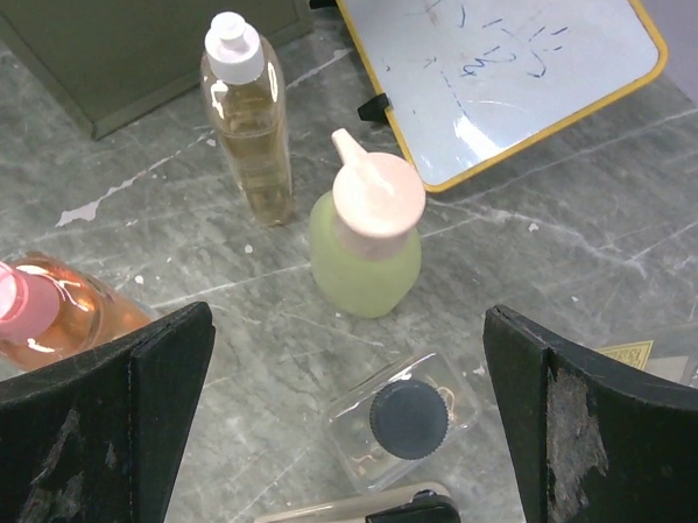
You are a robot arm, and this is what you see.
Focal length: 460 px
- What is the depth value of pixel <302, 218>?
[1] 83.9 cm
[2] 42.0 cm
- [2] 42.0 cm
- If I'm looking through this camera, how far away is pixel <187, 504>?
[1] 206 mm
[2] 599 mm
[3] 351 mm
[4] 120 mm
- [3] 351 mm
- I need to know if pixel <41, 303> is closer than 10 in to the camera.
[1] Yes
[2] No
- [1] Yes
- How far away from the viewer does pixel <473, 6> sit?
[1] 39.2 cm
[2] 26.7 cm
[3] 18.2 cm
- [1] 39.2 cm
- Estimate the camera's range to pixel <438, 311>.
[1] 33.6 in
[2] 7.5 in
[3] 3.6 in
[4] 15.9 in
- [4] 15.9 in
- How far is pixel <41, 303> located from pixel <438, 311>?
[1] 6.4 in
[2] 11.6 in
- [2] 11.6 in
